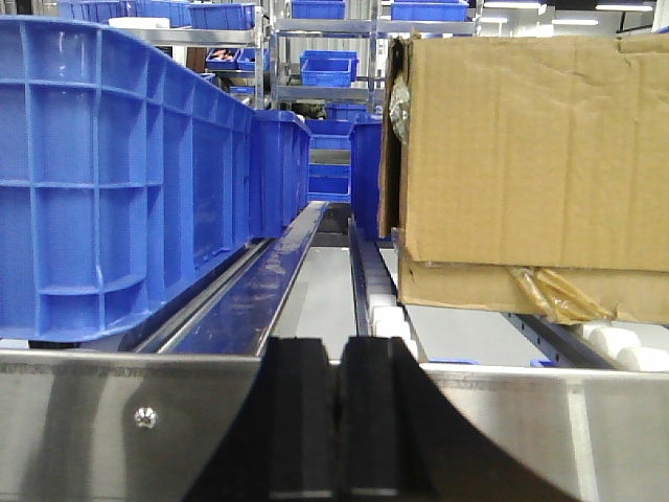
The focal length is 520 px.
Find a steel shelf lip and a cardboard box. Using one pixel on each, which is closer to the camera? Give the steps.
Steel shelf lip: pixel (106, 419), depth ≈ 22.4 cm
Cardboard box: pixel (523, 157), depth ≈ 35.8 cm
Depths: 22.4 < 35.8
Closer: steel shelf lip
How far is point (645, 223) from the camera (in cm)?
35.1
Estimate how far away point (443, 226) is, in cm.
36.8
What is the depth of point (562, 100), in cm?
35.1
